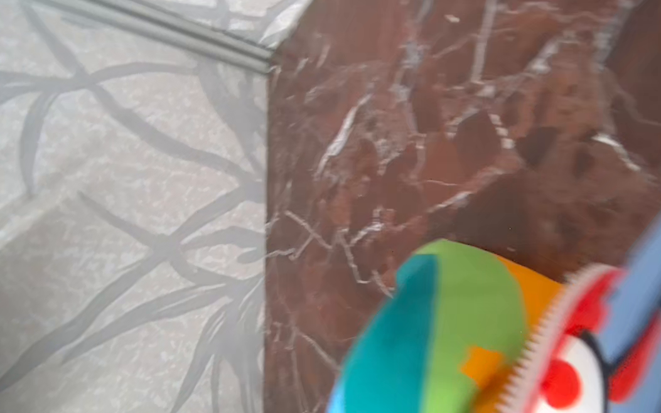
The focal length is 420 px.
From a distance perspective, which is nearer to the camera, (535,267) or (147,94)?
(535,267)

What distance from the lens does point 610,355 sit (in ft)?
0.337

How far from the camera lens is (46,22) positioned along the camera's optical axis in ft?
2.102

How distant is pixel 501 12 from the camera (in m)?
0.277

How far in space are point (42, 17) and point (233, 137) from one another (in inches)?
9.87

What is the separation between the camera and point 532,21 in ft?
0.830

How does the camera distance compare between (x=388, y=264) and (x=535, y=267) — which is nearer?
(x=535, y=267)

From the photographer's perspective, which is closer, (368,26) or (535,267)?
(535,267)

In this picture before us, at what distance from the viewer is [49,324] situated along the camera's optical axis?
57.2cm

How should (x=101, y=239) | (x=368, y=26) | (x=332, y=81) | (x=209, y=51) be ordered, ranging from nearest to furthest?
(x=368, y=26) < (x=332, y=81) < (x=101, y=239) < (x=209, y=51)

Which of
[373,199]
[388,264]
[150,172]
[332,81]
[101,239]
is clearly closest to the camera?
[388,264]

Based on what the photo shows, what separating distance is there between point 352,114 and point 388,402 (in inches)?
13.18

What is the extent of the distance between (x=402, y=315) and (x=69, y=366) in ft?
1.835

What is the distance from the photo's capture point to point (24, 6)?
0.634 metres

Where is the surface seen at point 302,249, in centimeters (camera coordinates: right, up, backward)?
(-3.1, -5.1, -52.3)

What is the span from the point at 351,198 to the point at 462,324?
28.7cm

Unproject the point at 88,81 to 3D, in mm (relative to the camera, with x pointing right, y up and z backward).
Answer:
(-308, 146, -648)

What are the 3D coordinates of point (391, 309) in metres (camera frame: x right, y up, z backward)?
(0.024, -0.038, -0.163)

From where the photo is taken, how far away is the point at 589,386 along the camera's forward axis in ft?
0.344

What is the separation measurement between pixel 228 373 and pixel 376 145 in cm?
42.5

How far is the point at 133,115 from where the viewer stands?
26.14 inches

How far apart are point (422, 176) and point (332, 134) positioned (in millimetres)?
172

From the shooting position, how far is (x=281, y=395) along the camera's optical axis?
53.4cm
